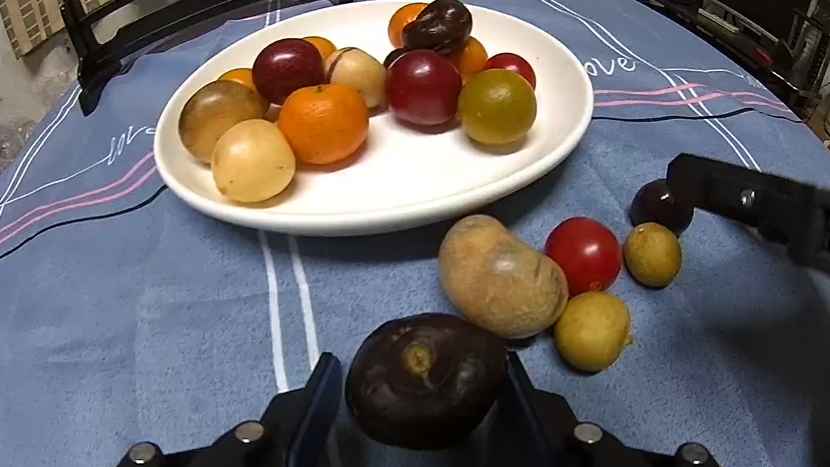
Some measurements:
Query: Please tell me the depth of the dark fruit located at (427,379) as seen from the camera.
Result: around 10.1 centimetres
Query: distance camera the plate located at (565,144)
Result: around 14.1 centimetres
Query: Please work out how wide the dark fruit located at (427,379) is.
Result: around 4.2 centimetres
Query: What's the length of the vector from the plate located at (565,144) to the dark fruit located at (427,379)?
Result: around 10.7 centimetres
